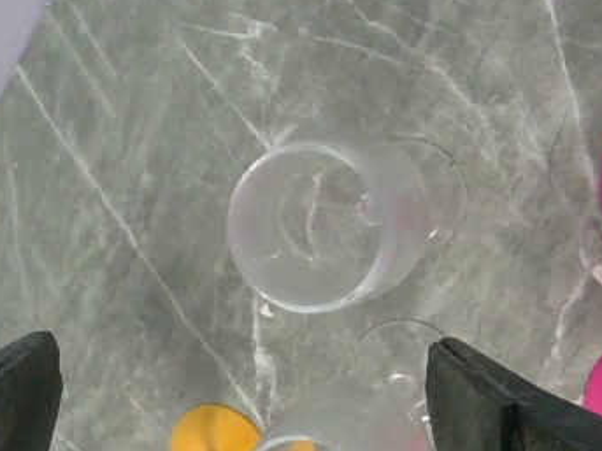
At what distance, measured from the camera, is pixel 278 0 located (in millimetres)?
419

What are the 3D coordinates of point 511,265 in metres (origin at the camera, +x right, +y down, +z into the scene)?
(0.116, 0.023, 0.385)

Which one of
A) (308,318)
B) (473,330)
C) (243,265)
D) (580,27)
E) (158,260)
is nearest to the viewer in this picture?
(243,265)

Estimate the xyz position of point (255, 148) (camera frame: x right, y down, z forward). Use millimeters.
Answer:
(-29, -47, 431)

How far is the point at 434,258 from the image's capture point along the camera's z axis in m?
0.40

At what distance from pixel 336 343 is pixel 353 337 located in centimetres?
1.2

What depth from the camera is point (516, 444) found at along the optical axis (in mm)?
102

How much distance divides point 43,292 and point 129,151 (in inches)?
5.03

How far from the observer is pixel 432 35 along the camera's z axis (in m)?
0.39

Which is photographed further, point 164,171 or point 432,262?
point 164,171

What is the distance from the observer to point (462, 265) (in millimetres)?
393

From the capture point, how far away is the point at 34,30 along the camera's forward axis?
1.574 ft

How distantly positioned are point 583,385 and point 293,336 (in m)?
0.17

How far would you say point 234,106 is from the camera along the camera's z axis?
1.421 feet

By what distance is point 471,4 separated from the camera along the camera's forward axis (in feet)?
1.25

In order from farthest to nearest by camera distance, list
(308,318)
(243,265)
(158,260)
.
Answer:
(158,260) → (308,318) → (243,265)

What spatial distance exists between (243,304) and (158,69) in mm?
161

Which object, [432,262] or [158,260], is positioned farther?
[158,260]

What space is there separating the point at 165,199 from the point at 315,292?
0.24 m

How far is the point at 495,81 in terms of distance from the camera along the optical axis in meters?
0.38

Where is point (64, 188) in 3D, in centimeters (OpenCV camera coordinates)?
(-16.8, -2.6, 48.2)

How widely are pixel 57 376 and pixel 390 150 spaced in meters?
0.29

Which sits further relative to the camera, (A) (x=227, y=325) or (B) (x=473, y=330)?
(A) (x=227, y=325)
